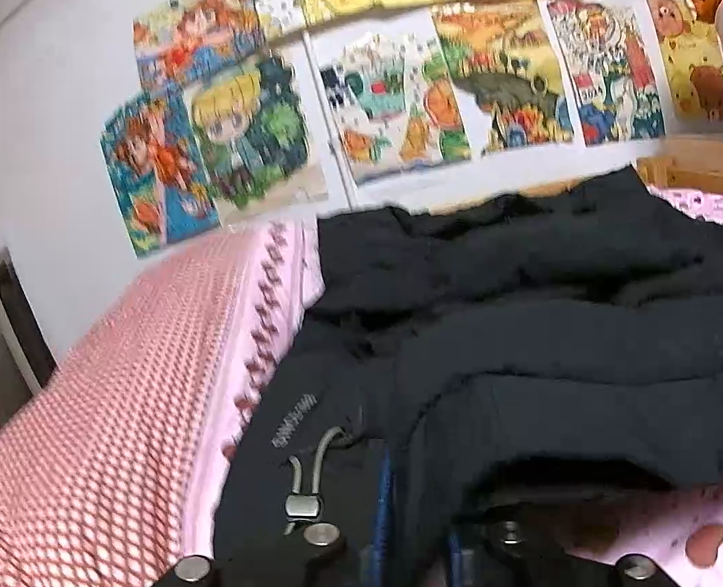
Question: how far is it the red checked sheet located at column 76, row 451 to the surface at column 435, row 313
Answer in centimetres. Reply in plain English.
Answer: Going straight from the red checked sheet located at column 76, row 451 to the surface at column 435, row 313 covers 29.9 cm.

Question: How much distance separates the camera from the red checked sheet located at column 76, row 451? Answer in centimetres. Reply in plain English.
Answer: In camera coordinates, the red checked sheet located at column 76, row 451 has a depth of 23.2 cm.

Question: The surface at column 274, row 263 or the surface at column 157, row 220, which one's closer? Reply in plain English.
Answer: Measured from the camera, the closer of the surface at column 157, row 220 and the surface at column 274, row 263 is the surface at column 274, row 263.

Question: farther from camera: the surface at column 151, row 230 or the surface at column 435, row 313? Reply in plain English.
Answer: Comparing the surface at column 151, row 230 with the surface at column 435, row 313, the object at greater depth is the surface at column 151, row 230.

